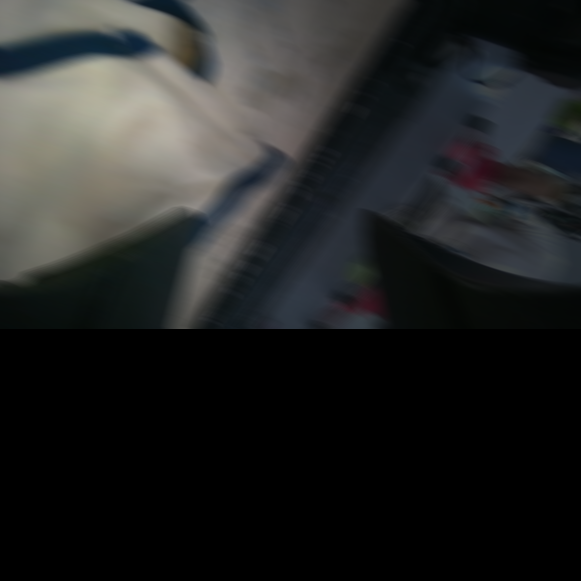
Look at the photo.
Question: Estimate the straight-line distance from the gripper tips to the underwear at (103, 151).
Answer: 3.3 inches

